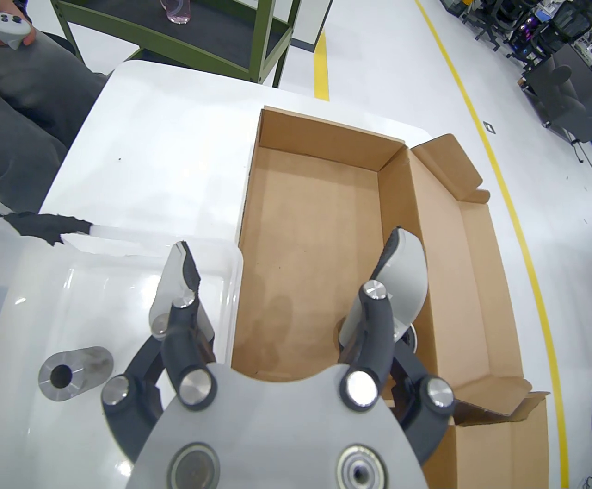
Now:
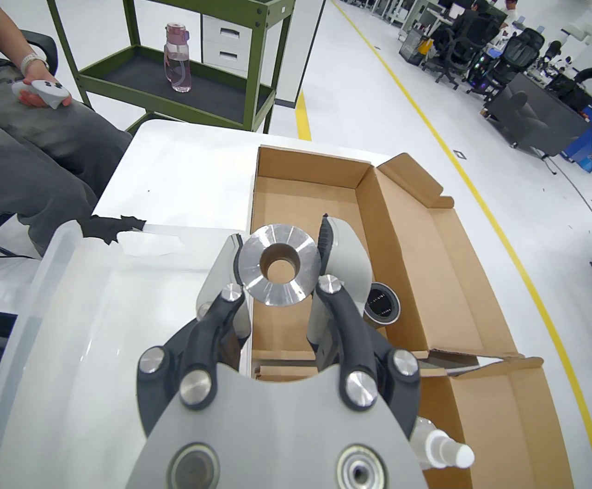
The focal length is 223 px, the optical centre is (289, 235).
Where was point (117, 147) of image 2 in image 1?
[90, 95]
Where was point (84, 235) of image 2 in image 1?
[21, 234]
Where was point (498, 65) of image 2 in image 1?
[546, 31]
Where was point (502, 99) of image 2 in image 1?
[543, 71]
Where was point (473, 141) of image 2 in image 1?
[506, 113]
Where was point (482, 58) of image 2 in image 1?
[529, 20]
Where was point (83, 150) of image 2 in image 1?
[53, 97]
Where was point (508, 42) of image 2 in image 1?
[560, 6]
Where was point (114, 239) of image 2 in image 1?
[57, 240]
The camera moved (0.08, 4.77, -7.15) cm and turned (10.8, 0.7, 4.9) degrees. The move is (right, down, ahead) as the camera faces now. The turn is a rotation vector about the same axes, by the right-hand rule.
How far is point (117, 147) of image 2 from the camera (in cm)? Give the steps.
Same point in image 1: (90, 95)
Lens distortion: too large to triangulate
Estimated depth ≈ 52.9 cm
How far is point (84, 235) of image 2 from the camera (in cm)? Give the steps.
Same point in image 1: (21, 234)
Lens distortion: too large to triangulate
Estimated depth ≈ 22.9 cm
